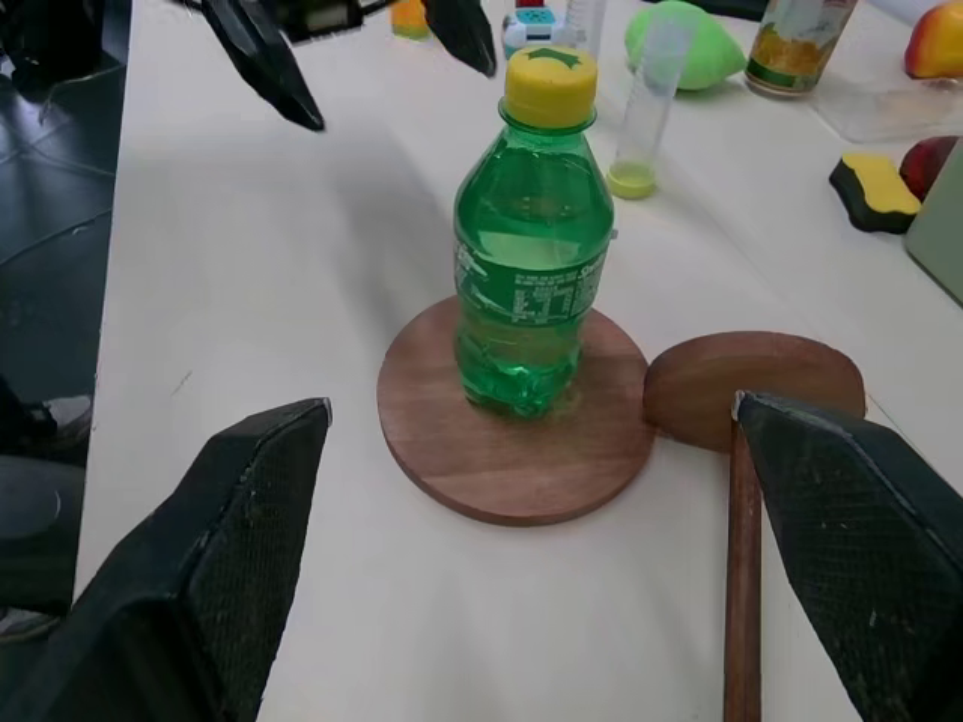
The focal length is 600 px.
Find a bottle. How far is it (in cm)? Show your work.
Position in the image: (533, 206)
Endpoints: (456, 231), (610, 231)
Apparent span = 610 - 456 = 154 px
True span ≈ 5.5 cm
Distance from the camera = focal length × true span / apparent span = 600 × 5.5 / 154 = 21.4 cm
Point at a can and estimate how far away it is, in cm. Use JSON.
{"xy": [801, 30], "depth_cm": 48.1}
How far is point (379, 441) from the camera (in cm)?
28.7
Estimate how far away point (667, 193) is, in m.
0.429
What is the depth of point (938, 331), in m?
0.352
